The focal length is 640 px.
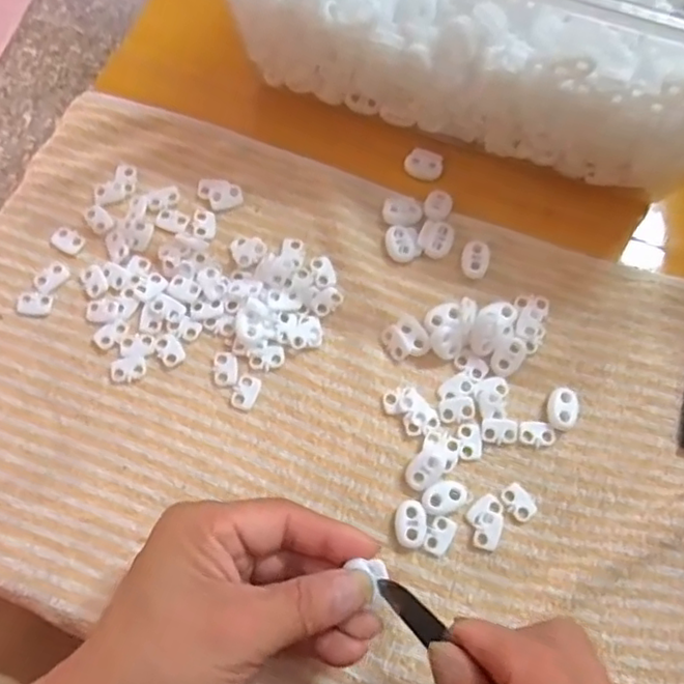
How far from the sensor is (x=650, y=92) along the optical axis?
28.8cm

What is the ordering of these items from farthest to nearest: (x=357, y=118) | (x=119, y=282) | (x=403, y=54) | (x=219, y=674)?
(x=357, y=118) > (x=119, y=282) > (x=403, y=54) > (x=219, y=674)

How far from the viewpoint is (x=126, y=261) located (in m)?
0.35

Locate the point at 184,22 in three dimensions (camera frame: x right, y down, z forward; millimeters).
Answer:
(-101, -205, 413)

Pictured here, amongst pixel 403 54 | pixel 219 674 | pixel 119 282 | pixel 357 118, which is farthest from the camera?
pixel 357 118

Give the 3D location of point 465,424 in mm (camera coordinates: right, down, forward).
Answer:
(64, 43, 332)

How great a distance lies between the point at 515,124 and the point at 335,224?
0.362ft

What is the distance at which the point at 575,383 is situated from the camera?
1.129ft

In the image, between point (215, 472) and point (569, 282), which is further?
point (569, 282)

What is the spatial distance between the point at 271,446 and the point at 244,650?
4.38 inches

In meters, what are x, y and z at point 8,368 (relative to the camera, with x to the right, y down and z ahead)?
(-0.175, 0.014, 0.337)

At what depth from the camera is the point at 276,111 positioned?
42.5cm

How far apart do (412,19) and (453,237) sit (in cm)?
11.4

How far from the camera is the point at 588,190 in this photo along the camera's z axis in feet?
1.21

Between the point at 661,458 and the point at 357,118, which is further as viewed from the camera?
the point at 357,118

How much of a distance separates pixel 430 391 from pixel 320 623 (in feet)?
0.43

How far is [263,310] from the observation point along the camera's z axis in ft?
1.12

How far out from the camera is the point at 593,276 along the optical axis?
0.36 m

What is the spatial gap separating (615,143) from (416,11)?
0.12m

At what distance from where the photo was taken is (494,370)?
341mm

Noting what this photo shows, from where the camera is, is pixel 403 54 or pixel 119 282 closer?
pixel 403 54

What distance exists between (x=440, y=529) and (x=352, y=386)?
8.4 centimetres

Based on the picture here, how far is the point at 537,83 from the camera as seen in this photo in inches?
12.10
